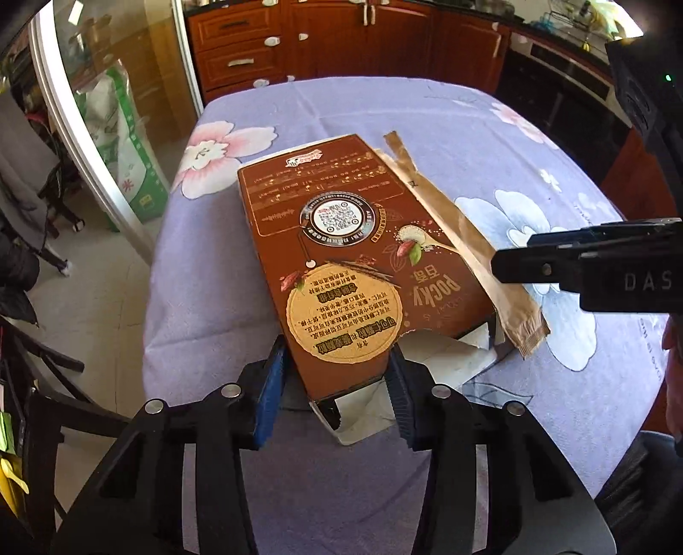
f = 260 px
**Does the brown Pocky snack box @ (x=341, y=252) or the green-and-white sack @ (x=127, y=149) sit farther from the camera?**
The green-and-white sack

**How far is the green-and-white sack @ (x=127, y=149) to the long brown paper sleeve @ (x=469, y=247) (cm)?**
Approximately 98.8cm

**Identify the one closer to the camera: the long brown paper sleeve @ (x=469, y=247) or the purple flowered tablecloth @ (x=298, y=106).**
The long brown paper sleeve

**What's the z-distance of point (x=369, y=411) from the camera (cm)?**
Approximately 10.4cm

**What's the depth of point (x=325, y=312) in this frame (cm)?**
Approximately 11.5cm

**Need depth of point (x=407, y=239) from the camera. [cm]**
Approximately 13.3cm

